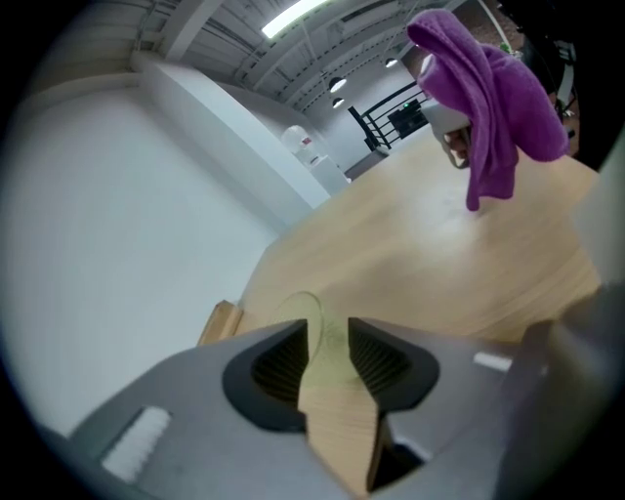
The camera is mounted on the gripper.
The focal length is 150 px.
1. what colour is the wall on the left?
the wall on the left is white.
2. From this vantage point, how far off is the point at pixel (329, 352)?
169 millimetres
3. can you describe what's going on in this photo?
a gripper with two dark ridged fingers is reaching over a light wooden table, with a cloth draped over something near the far side. behind it there's a big room with a white wall, exposed ceiling beams and hanging lamps.
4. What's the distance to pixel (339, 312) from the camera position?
200 millimetres
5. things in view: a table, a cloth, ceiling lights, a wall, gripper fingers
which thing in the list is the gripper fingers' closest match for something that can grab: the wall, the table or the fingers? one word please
fingers
